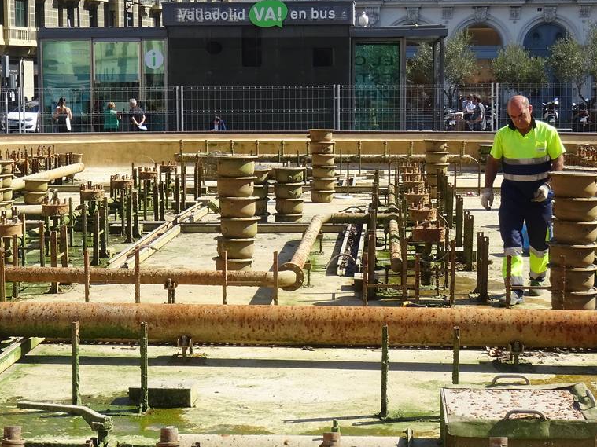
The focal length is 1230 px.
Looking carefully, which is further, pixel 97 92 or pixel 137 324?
pixel 97 92

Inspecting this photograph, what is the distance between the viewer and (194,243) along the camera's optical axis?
17.6 m

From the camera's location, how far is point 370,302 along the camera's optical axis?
485 inches

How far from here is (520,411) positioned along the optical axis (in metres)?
6.10

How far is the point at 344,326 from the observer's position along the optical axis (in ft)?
32.1

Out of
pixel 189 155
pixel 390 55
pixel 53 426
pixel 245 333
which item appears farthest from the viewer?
pixel 390 55

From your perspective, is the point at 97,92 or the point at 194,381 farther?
the point at 97,92

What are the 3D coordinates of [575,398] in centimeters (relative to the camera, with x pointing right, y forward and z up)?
(143, 639, -91)

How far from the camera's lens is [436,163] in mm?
22013

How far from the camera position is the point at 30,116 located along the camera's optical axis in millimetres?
34323

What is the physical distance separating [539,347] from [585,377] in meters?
0.46

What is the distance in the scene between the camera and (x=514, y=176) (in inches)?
477

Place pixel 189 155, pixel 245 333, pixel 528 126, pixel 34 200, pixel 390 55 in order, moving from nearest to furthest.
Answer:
pixel 245 333, pixel 528 126, pixel 34 200, pixel 189 155, pixel 390 55

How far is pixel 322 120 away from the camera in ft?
107

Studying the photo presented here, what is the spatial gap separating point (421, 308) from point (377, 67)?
77.3 ft

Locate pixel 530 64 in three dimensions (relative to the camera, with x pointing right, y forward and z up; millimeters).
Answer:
(10146, 53735, 6985)

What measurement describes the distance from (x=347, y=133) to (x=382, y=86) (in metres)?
2.78

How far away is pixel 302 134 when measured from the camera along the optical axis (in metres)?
31.3

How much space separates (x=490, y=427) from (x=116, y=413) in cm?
339

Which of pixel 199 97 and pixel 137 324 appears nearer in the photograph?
pixel 137 324

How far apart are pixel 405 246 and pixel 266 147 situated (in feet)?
61.9

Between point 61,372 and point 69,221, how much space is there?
8225 mm

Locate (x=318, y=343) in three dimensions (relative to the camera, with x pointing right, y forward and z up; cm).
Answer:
(16, 989, -97)
